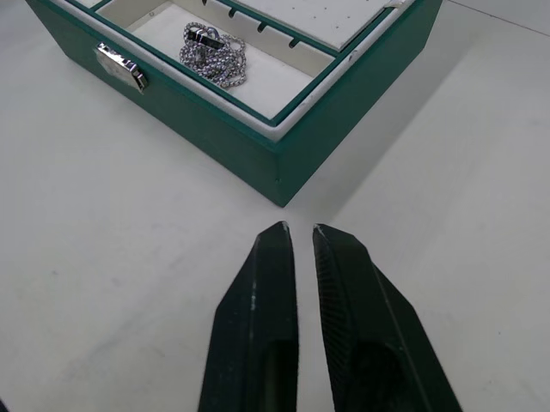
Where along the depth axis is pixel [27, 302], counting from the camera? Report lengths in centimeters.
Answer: 17.4
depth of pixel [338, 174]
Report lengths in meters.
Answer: 0.197
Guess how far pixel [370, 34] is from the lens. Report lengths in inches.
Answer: 6.5
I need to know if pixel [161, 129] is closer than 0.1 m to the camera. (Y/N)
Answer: N.
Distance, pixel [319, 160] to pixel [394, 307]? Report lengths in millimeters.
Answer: 135
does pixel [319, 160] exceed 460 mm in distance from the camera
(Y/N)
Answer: N.
